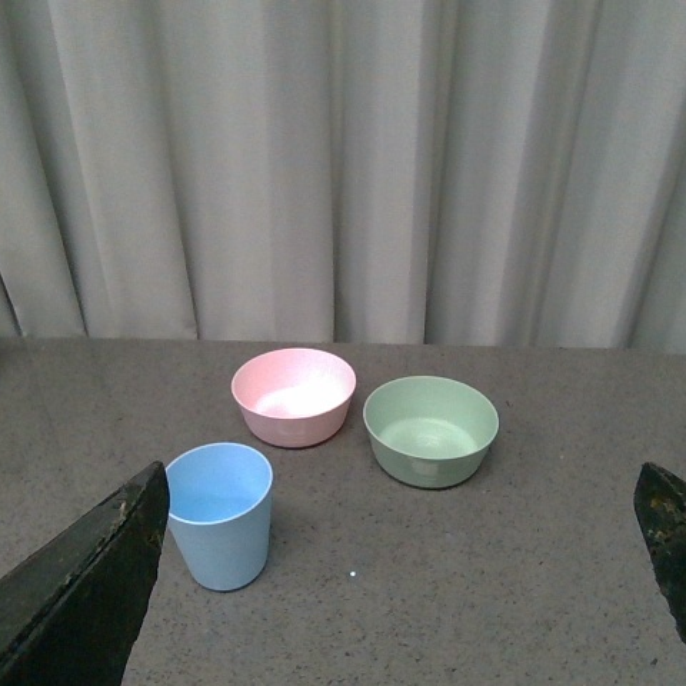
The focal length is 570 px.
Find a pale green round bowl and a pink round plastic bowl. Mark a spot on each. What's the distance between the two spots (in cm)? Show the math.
Pale green round bowl: at (433, 425), depth: about 55.2 cm
Pink round plastic bowl: at (293, 392), depth: about 60.4 cm
Gap in the image plane: about 14.3 cm
Depth gap = 60.4 - 55.2 = 5.2 cm
Total distance = sqrt(gap in the image plane^2 + depth gap^2) = sqrt(14.3^2 + 5.2^2) = 15.2 cm
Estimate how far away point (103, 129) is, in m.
0.561
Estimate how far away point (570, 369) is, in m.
0.660
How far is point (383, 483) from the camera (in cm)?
49.4
